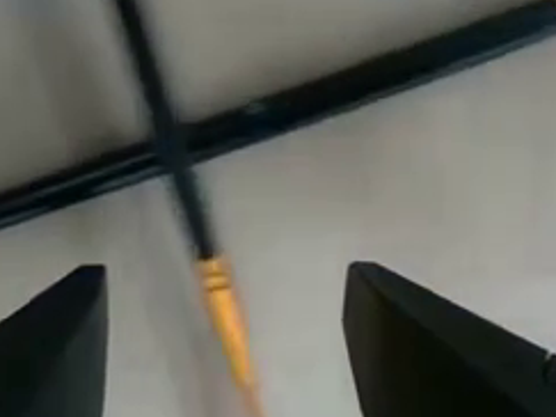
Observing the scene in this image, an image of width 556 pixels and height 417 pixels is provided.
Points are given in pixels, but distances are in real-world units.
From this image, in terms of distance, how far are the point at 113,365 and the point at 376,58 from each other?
6.5cm

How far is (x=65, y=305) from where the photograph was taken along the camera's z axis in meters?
0.087

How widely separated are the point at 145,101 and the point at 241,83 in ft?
0.047

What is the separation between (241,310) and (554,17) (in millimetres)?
65

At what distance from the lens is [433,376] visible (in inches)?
3.27

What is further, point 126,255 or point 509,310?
point 509,310

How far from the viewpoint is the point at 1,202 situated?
4.18 inches

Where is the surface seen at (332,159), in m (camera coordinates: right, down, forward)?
(0.008, -0.008, 0.117)

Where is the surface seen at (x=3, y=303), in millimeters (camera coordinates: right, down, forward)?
(-44, 15, 115)

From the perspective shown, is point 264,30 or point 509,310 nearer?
point 264,30

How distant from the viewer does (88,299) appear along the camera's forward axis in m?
0.091

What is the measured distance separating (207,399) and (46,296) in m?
0.049

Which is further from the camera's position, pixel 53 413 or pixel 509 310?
pixel 509 310

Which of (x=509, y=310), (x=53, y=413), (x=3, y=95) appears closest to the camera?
(x=53, y=413)

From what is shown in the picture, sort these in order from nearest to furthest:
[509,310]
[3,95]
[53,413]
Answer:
[53,413], [3,95], [509,310]

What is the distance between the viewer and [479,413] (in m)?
0.075

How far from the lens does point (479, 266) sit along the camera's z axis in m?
0.133

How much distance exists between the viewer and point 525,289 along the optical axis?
0.449 feet

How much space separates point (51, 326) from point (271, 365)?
0.189 ft

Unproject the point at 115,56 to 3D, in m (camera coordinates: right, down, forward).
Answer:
(-0.023, -0.021, 0.102)

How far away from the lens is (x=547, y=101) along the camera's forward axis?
121mm

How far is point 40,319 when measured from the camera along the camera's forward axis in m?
0.083

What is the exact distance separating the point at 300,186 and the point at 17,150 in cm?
4.4
